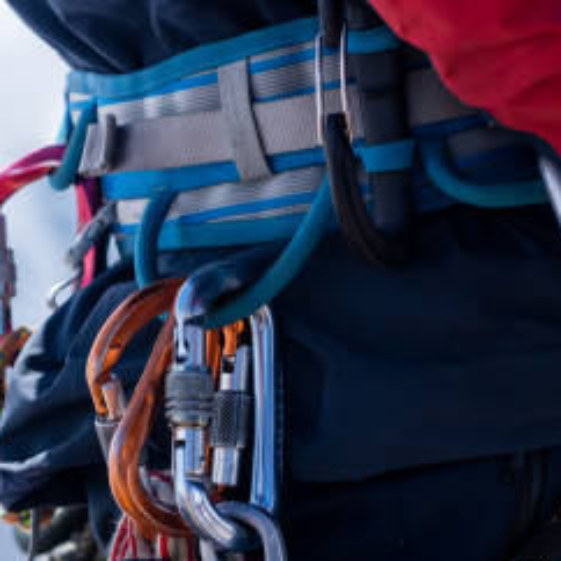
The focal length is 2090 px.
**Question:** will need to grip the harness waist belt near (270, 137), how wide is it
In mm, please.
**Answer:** 90 millimetres

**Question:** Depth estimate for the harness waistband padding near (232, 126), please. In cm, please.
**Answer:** 87.2 centimetres

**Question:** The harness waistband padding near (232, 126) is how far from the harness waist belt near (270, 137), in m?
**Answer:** 0.017 metres

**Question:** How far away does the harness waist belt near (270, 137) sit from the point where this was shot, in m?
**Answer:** 0.868 metres

